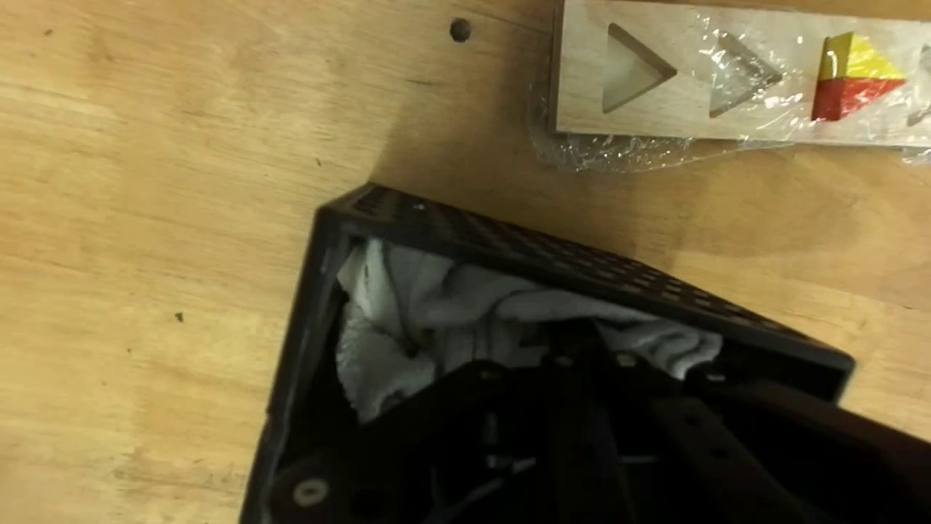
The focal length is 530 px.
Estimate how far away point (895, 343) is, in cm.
28.5
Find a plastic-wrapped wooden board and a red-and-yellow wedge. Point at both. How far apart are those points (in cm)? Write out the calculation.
Plastic-wrapped wooden board: at (695, 113), depth ≈ 23.0 cm
Red-and-yellow wedge: at (855, 79), depth ≈ 22.2 cm
Difference in the image plane ≈ 6.4 cm
Depth difference = 23.0 − 22.2 = 0.8 cm
Straight-line distance = √(difference in the image plane² + depth difference²) = √(6.4² + 0.8²) = 6.4 cm
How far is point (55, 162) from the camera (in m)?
0.22
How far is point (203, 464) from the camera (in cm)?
25.9
